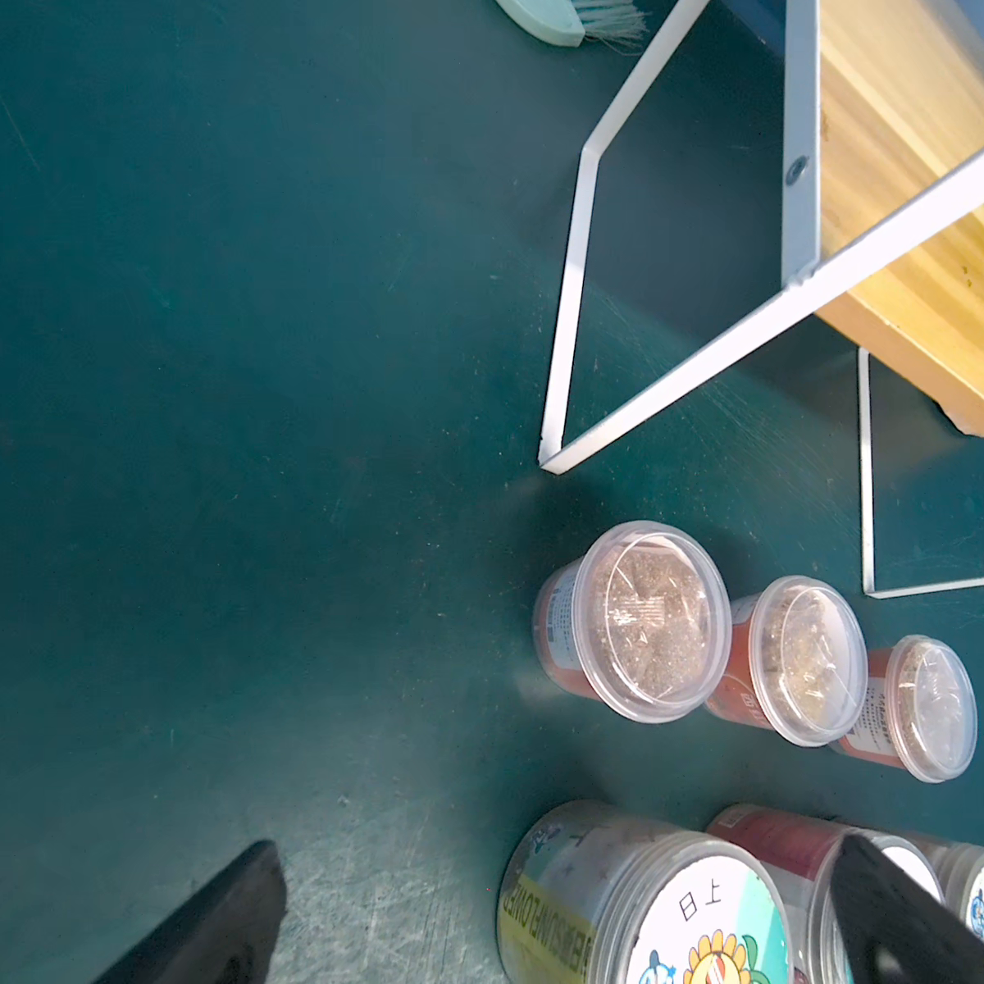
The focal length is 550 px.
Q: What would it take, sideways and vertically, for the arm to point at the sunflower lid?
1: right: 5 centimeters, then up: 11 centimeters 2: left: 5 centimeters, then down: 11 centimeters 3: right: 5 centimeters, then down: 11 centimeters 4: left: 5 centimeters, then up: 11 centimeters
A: 3: right: 5 centimeters, then down: 11 centimeters
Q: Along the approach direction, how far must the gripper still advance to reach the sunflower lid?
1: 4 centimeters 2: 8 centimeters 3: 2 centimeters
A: 1: 4 centimeters
